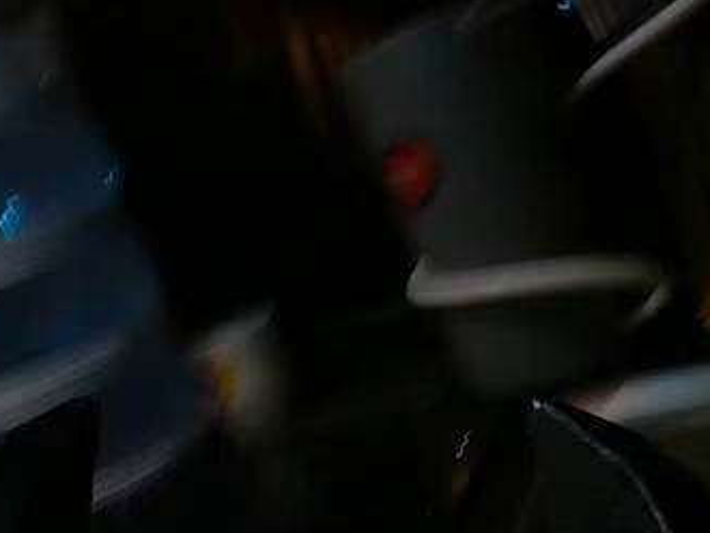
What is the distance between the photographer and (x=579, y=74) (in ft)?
1.729

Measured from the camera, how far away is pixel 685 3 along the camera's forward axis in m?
0.449

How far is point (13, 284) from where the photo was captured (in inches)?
24.78

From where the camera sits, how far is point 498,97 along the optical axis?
51.5cm

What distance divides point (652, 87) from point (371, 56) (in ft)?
0.528

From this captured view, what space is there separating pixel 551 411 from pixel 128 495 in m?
0.567

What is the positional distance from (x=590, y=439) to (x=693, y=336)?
19.35 inches

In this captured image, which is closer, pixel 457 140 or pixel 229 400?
pixel 457 140

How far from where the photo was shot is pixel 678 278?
21.44 inches

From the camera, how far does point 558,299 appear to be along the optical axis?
0.532m

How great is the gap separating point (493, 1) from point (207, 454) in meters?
0.389

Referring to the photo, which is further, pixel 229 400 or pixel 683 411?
pixel 229 400

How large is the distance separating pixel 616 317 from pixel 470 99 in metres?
0.155

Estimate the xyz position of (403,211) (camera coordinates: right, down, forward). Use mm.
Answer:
(29, -36, 566)

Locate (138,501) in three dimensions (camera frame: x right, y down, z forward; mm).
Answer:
(-156, 169, 616)

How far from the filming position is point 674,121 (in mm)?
520

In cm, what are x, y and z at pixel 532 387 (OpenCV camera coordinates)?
(10.8, 7.4, 55.7)

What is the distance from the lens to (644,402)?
0.524 meters

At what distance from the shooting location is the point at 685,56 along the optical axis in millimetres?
497

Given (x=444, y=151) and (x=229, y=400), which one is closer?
(x=444, y=151)

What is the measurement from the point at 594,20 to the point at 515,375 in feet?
0.699
